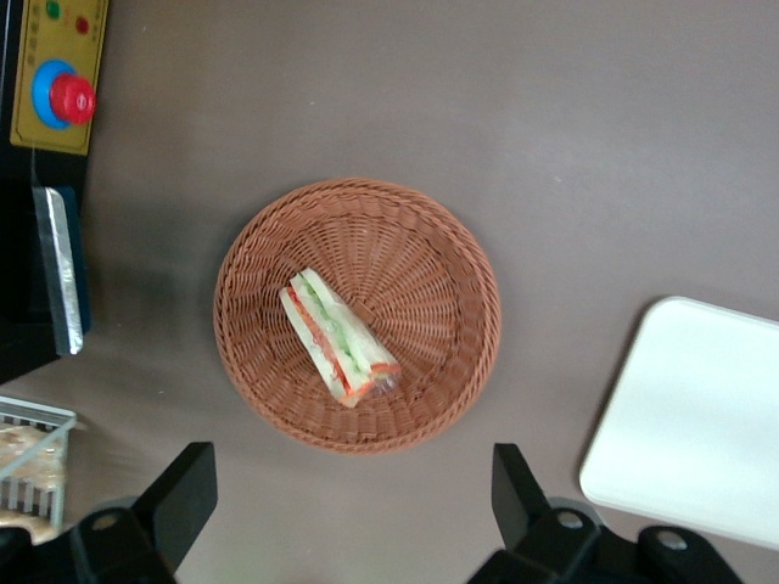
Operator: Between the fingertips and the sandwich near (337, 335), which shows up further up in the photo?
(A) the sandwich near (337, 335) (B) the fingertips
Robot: A
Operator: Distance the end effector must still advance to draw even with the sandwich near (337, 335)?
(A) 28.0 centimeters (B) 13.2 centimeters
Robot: A
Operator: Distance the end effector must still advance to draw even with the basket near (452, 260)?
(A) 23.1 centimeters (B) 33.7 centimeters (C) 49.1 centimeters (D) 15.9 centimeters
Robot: B
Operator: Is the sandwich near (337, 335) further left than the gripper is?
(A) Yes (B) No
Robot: A
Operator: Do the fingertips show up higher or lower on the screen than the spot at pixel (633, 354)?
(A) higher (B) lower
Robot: B
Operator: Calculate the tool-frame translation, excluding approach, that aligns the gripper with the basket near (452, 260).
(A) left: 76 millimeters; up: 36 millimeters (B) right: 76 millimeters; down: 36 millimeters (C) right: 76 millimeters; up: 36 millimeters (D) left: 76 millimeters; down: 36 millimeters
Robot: C
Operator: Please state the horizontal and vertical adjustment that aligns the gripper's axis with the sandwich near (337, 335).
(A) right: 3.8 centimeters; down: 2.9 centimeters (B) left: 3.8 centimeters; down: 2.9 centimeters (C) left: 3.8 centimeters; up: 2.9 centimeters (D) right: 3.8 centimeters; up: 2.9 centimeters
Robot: B
